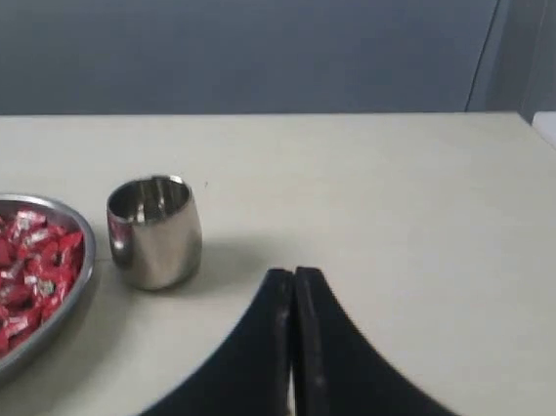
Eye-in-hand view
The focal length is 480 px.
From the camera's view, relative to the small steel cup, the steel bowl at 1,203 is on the left.
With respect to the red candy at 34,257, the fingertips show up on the right side of the frame.
